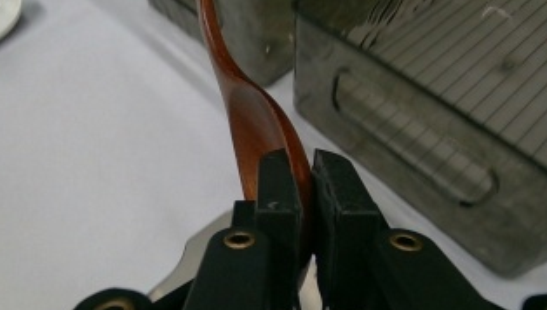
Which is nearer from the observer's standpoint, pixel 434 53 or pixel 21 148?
pixel 21 148

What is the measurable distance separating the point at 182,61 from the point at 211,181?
0.348ft

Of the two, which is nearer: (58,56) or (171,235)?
(171,235)

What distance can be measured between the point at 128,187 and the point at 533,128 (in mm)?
241

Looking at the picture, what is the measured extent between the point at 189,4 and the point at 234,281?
9.44 inches

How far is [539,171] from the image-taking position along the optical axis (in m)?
0.127

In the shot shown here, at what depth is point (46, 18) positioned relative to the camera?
1.035 feet

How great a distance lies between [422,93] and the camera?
14.5 cm

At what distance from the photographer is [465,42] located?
0.267m

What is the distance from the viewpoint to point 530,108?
23.4 centimetres

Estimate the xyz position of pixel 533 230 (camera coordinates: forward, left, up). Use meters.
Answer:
(0.146, -0.099, -0.029)

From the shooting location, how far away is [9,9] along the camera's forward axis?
300 mm

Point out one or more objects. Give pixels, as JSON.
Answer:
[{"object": "brown wooden spoon", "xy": [243, 107]}]

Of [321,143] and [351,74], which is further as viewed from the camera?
[321,143]

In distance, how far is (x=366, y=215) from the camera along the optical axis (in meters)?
0.075

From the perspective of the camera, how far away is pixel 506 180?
0.461ft

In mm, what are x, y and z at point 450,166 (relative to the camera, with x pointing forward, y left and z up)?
(214, -99, -6)
